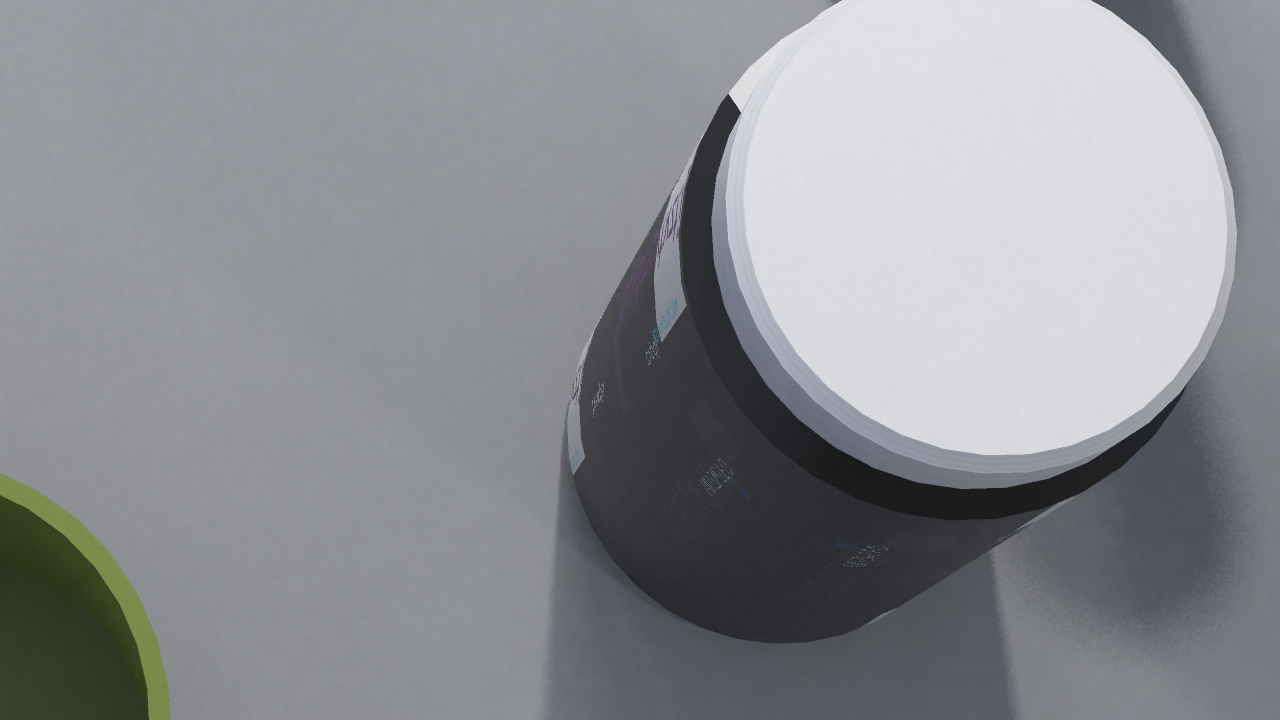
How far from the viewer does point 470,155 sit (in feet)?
1.78

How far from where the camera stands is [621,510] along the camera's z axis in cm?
49.6

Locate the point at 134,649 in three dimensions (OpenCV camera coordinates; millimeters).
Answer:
(-77, 44, 455)

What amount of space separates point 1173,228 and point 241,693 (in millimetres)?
198

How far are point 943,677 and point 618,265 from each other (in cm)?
9.4

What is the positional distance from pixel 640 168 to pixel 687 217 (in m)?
0.14

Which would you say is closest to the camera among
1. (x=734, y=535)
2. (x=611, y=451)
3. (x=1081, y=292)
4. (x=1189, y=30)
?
(x=1081, y=292)

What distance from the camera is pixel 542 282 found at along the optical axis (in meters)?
0.54

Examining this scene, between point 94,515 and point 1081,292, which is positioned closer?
point 1081,292

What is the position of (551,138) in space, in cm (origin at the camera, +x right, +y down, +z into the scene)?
(-1.6, -4.0, 54.5)

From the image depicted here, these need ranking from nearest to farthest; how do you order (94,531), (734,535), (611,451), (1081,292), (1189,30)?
(1081,292), (734,535), (611,451), (94,531), (1189,30)

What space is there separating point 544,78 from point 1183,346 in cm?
18.7

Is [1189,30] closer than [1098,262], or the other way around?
[1098,262]

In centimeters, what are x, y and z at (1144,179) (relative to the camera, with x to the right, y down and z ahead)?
(6.7, -2.4, 39.5)

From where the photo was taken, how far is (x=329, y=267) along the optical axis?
53.4 centimetres

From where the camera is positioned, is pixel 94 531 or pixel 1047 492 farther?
pixel 94 531

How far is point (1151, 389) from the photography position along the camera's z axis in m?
0.39

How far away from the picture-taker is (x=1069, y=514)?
1.783ft

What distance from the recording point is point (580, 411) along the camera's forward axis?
0.51 m

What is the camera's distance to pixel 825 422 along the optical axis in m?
0.39

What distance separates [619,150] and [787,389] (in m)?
0.16

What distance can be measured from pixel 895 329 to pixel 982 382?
1.3cm

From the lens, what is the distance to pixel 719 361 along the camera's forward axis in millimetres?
401
